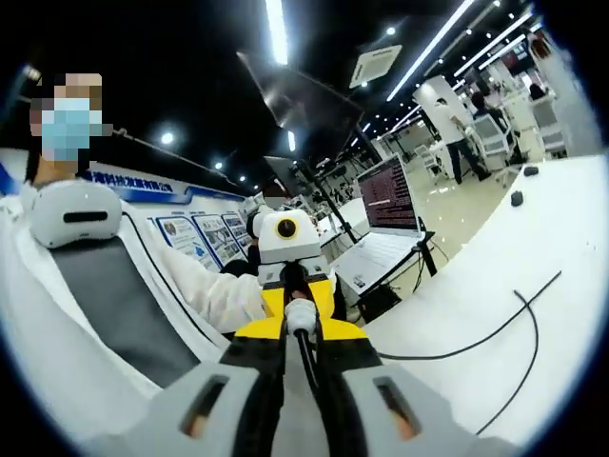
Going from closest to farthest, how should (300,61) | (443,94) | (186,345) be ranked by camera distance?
(186,345)
(300,61)
(443,94)

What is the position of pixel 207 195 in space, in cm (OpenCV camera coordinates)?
(-175.7, -63.3, 331.6)

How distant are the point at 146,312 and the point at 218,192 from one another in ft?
13.03

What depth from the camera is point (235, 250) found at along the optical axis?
306.0 centimetres

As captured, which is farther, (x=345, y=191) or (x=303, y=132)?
(x=345, y=191)

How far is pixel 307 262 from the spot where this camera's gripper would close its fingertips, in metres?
0.12

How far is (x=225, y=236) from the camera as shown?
301.8cm

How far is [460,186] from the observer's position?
2.82m

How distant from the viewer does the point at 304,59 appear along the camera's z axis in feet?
6.59

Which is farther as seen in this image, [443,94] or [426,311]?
[443,94]

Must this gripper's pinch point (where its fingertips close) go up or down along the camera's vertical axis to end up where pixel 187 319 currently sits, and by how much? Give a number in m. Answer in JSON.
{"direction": "down", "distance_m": 0.072}

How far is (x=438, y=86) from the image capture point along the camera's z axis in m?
3.69

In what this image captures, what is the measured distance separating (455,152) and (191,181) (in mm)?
4773

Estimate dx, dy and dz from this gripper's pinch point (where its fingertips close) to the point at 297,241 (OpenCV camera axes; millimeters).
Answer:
(-13, -48, 127)

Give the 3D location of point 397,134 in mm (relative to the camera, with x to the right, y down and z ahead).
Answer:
(2715, -2808, 4959)

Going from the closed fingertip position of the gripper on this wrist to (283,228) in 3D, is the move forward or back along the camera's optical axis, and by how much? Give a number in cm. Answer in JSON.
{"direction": "forward", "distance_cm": 12.5}

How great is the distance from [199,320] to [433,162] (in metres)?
4.75

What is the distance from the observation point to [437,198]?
312.8 centimetres

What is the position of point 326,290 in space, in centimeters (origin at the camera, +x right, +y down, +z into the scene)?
(1.9, 5.2, 16.6)

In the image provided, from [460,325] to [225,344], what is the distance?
1.586 ft

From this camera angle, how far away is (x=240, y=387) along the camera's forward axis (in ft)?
0.15

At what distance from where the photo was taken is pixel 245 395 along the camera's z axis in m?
0.04

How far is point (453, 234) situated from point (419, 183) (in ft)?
10.88

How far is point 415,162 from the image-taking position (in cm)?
485.9

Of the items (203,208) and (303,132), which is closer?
(303,132)

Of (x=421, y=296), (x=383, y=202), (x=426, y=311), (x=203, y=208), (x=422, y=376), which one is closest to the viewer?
(x=422, y=376)

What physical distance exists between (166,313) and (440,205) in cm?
363.6
